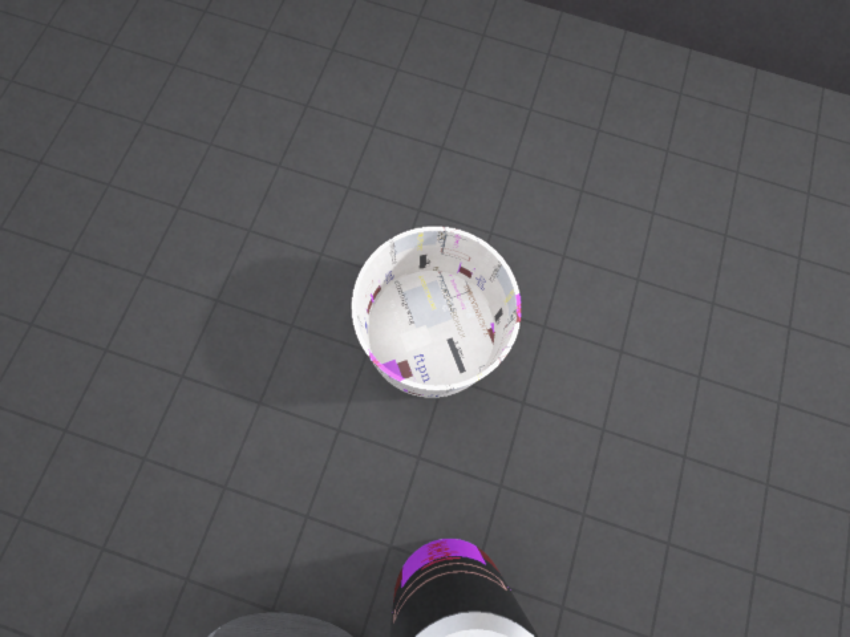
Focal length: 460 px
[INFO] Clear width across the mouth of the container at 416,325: 9 cm
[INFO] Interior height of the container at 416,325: 7 cm
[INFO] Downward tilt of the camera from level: 76°
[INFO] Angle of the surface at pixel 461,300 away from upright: 90°
